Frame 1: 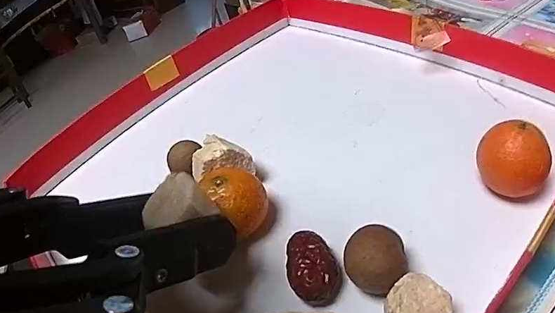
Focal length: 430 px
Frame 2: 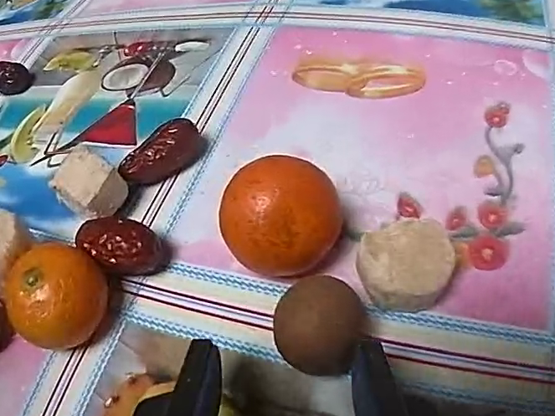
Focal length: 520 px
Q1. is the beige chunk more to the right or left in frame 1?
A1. right

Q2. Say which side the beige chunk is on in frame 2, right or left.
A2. right

